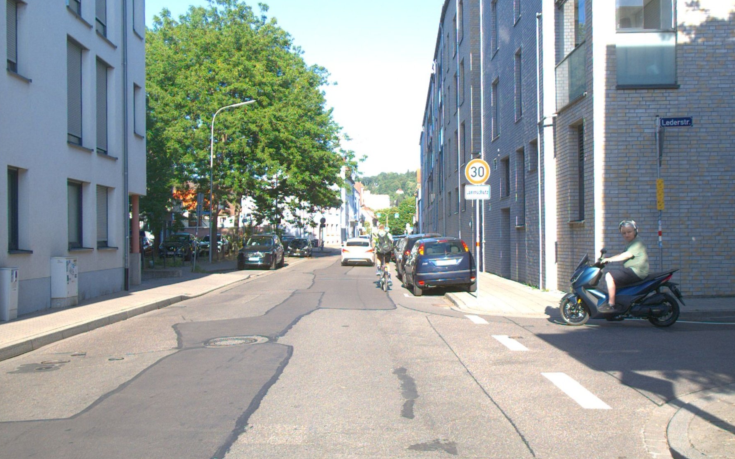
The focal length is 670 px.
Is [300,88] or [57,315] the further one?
[300,88]

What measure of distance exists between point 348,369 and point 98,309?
7639 millimetres

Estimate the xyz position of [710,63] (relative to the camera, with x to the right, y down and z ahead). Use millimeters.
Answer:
(7327, -3384, 14276)

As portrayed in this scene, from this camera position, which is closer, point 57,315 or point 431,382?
point 431,382

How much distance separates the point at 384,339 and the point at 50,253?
8.44 metres

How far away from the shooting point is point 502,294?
16.5 metres

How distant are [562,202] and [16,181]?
12378mm

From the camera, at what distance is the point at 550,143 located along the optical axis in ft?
56.8

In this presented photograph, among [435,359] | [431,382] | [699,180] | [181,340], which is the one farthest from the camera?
[699,180]

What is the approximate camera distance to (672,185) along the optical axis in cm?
1426

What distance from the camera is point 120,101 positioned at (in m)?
18.6

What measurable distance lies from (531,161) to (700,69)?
5486mm

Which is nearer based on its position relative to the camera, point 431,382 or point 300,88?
point 431,382

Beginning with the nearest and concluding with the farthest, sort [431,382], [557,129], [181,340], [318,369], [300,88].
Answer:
[431,382], [318,369], [181,340], [557,129], [300,88]

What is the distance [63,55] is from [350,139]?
33504 mm

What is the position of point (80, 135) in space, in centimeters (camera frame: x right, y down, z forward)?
(-705, -220, 1642)

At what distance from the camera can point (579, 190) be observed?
1615 centimetres

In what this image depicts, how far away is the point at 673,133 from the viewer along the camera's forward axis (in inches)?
561

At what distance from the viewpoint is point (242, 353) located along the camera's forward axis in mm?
8168

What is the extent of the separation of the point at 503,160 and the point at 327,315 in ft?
41.8

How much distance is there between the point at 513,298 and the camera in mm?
15642

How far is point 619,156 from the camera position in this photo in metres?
13.8

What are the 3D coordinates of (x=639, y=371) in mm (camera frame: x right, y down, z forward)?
(2895, 1447, 7125)
